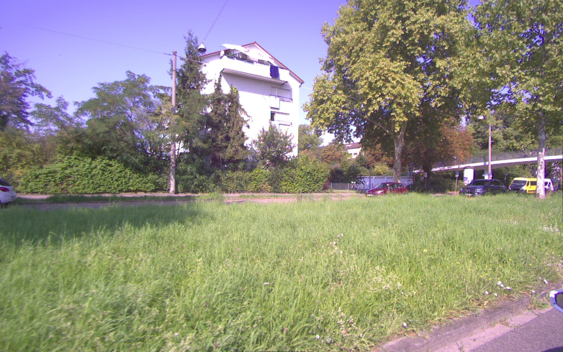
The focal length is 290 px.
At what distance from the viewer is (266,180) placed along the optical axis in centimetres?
2823

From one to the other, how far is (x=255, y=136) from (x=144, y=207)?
26021 mm

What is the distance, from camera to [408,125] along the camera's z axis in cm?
3577

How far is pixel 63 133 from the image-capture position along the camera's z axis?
69.6 feet

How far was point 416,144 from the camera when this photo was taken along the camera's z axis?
42.3 meters

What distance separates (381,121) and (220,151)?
845 inches

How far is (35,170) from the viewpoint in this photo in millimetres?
19399

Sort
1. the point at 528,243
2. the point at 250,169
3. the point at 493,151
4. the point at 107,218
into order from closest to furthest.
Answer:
the point at 528,243 < the point at 107,218 < the point at 250,169 < the point at 493,151

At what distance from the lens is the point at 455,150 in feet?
137

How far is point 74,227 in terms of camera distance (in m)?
5.50

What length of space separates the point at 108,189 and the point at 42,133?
547cm

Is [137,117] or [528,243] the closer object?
[528,243]

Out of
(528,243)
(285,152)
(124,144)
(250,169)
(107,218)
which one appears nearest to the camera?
(528,243)

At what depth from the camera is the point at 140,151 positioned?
75.9ft

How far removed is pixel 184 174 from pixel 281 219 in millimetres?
19285

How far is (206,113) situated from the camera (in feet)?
79.9

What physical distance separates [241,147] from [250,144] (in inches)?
73.0

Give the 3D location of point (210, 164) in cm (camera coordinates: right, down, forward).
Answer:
(-664, -119, 2626)

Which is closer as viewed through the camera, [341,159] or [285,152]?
[285,152]

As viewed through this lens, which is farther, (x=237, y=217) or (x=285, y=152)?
(x=285, y=152)

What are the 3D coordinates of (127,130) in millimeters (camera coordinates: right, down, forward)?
(-13065, -3794, 24213)

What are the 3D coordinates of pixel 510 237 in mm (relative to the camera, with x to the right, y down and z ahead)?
(4012, 1014, 5108)

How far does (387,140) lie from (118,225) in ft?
110
